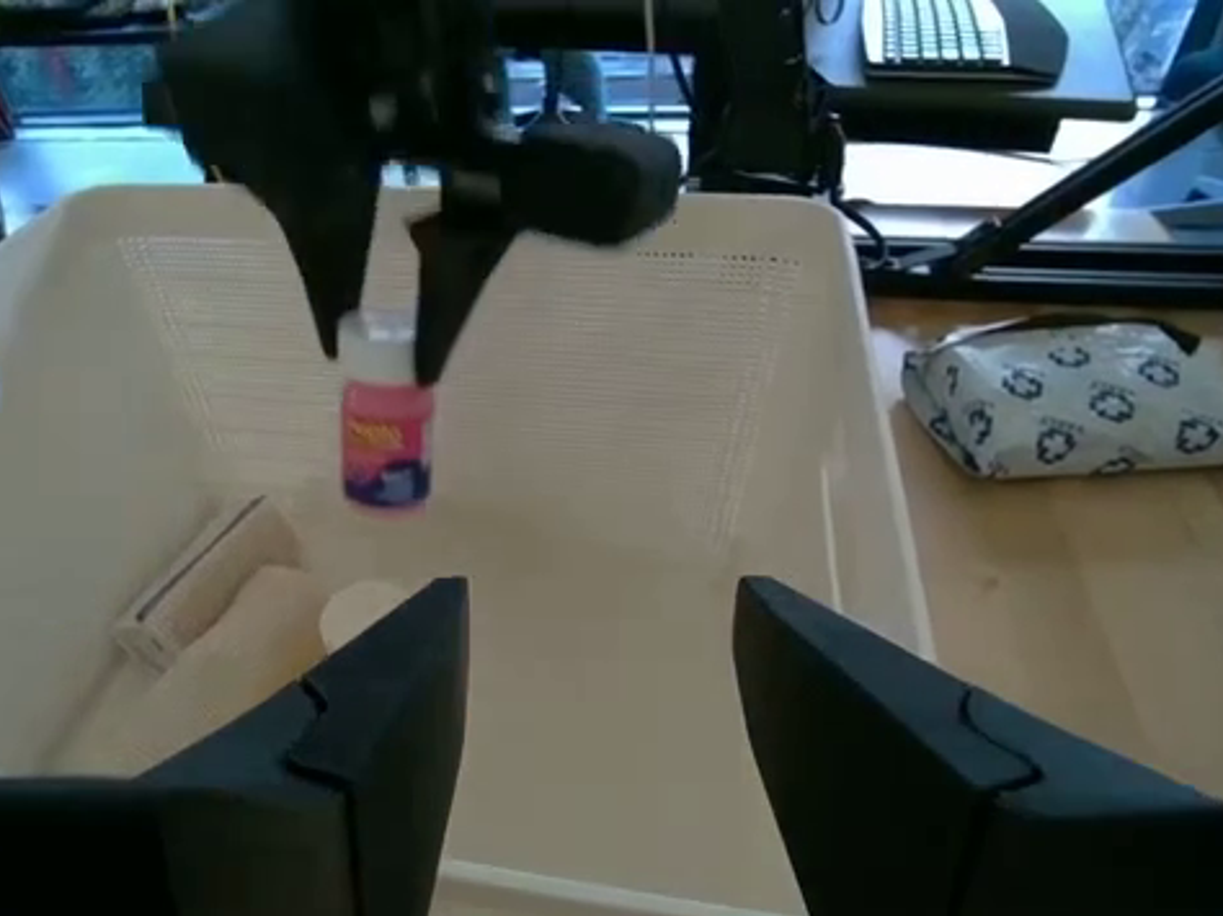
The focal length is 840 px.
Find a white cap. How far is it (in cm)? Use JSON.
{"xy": [375, 334], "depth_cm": 31.4}
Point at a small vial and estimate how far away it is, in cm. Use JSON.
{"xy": [385, 401], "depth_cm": 32.6}
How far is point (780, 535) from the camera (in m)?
0.417
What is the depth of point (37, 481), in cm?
38.4
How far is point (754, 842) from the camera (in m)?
0.366
